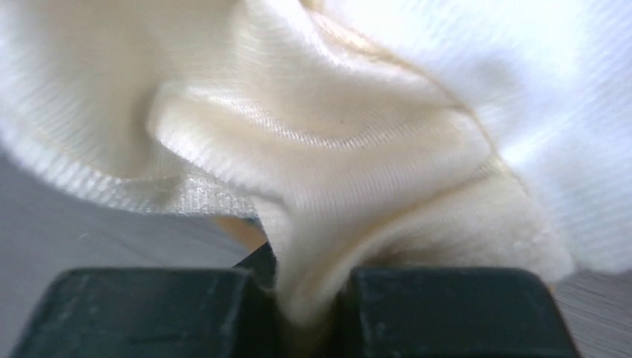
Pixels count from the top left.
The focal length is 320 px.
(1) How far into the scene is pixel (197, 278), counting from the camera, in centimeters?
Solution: Depth: 3.4cm.
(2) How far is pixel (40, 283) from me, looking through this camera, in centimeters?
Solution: 34.0cm from the camera.
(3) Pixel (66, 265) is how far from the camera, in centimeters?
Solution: Estimated at 34.4cm.
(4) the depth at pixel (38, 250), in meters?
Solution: 0.358m.
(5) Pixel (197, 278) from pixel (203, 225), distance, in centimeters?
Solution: It comes to 32.4cm.
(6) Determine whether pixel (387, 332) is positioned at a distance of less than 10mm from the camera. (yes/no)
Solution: No
